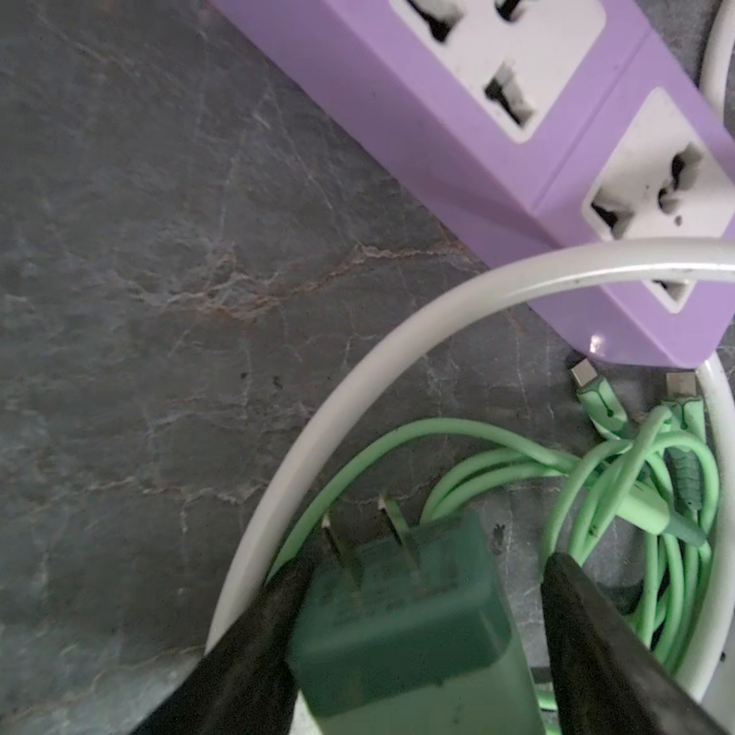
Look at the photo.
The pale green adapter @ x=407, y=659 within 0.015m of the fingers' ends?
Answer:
no
